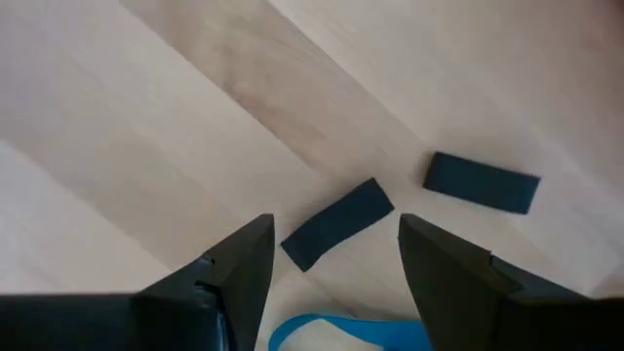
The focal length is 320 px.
Which direction and how far sideways to align the fingertips with the blue strip at (400, 335) in cm? A rough figure will do. Just the number. Positive means right. +4
How much more forward travel do the fingers need to be level with the blue strip at (400, 335) in cm? A rough figure will do. Just the number. 4
In the tool frame, what's the up-or-down component of the offset to the blue strip at (400, 335) from the tool axis in cm? A rough figure will do. Just the number. Use signs: + is up. -9
